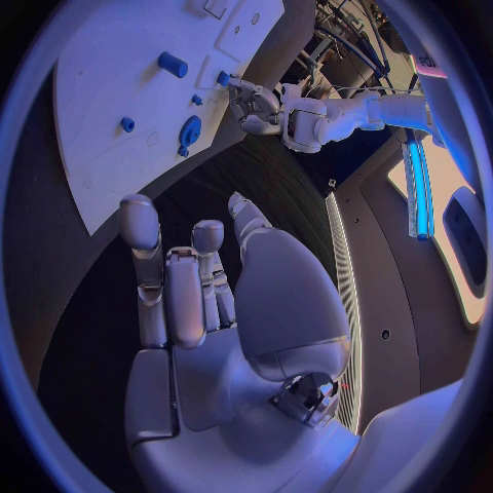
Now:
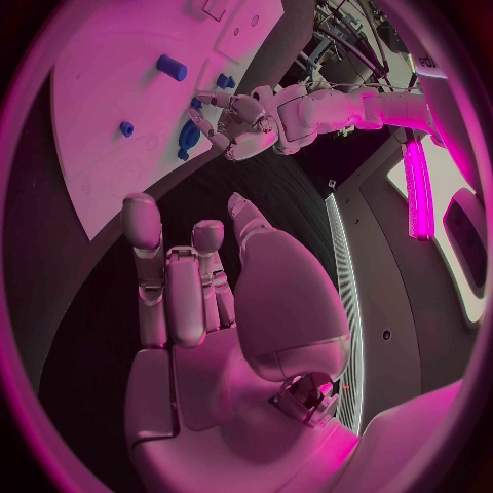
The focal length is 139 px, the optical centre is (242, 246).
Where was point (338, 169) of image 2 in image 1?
[338, 169]
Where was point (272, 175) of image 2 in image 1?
[272, 173]
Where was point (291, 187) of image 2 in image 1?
[291, 186]
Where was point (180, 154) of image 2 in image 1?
[180, 151]
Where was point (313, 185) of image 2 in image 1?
[314, 184]
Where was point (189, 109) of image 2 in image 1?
[189, 106]
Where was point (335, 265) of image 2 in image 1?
[334, 265]
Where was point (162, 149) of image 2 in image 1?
[163, 145]
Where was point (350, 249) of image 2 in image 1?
[350, 249]
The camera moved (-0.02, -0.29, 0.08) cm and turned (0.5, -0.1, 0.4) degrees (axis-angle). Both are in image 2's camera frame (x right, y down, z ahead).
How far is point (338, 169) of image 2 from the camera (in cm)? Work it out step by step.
In image 1: (338, 169)
Lens distortion: too large to triangulate
Depth by eye ≈ 210.9 cm
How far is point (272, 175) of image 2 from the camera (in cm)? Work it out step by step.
In image 1: (272, 173)
Lens distortion: too large to triangulate
Depth by eye ≈ 144.3 cm
